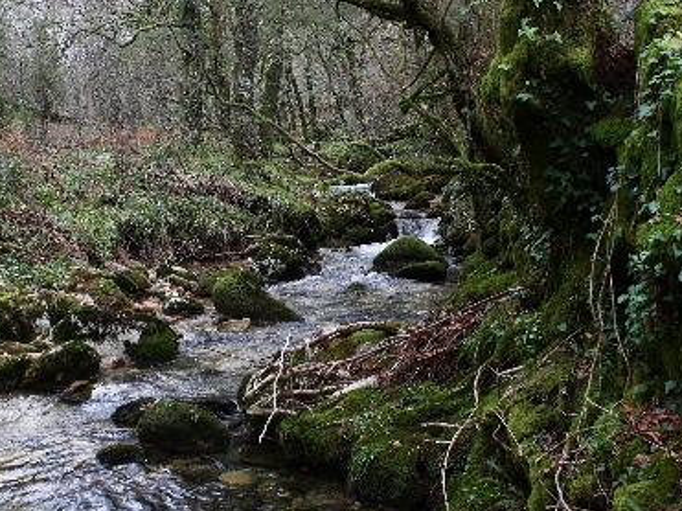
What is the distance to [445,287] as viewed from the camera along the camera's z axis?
13.5 meters

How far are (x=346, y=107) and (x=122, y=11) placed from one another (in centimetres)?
1373

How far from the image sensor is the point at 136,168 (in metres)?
16.8

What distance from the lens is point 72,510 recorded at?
5.94 metres

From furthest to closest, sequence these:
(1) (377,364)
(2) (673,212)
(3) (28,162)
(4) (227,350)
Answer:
(3) (28,162) > (4) (227,350) > (1) (377,364) > (2) (673,212)

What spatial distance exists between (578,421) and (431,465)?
159 centimetres

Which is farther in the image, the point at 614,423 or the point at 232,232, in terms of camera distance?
the point at 232,232

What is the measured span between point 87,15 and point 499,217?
13.2 metres

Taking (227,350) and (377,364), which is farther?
(227,350)

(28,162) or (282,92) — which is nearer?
(28,162)

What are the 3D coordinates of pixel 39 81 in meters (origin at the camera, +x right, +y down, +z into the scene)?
(-10.47, -6.03, 26.55)

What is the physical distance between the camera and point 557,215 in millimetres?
5636

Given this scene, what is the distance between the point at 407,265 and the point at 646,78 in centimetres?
992

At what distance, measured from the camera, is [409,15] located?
8130 millimetres

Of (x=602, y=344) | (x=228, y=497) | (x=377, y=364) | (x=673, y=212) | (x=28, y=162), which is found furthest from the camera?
(x=28, y=162)

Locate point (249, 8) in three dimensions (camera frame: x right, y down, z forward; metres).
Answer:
(-2.42, -6.50, 20.28)

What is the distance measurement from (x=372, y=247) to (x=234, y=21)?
8.08 meters

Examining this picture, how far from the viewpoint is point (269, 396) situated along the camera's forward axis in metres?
7.32

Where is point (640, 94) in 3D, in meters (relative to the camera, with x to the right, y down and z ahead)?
(1.75, -0.94, 4.63)

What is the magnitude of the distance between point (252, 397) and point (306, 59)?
25.0m

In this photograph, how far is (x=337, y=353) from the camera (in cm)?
806

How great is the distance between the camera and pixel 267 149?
17597 mm

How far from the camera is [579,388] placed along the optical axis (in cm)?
496
